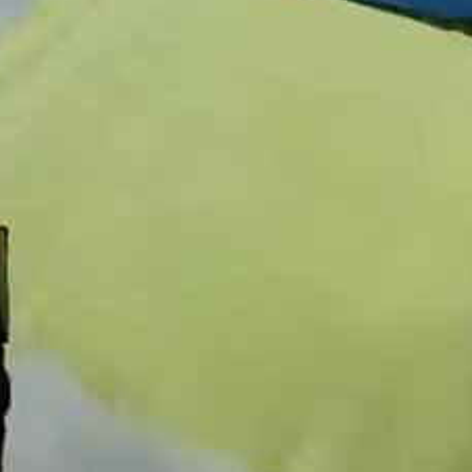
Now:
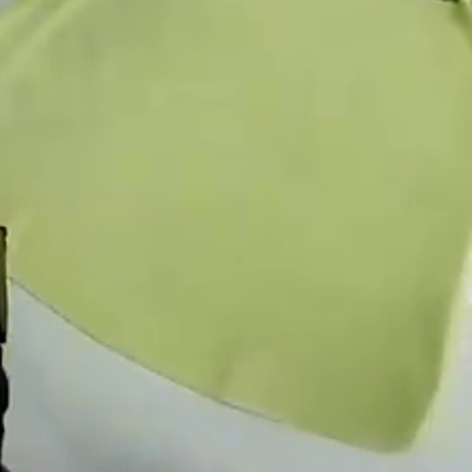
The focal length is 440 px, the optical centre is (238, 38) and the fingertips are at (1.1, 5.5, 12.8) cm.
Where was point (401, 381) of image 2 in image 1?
[460, 450]
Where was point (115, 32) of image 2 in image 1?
[137, 54]
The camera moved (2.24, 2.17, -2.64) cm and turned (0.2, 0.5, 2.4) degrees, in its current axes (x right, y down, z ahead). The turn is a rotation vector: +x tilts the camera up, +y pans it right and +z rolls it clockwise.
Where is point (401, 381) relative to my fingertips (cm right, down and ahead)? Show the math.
In image 1: (460, 450)
Lens distortion: too large to triangulate
Depth ≈ 11.3 cm
Right of the camera ≈ 5.8 cm
Down from the camera ≈ 12.2 cm
Offset = (right, down, depth) - fingertips = (5.8, 12.2, 11.3) - (1.1, 5.5, 12.8) = (4.7, 6.7, -1.5) cm
Between the fingers? no
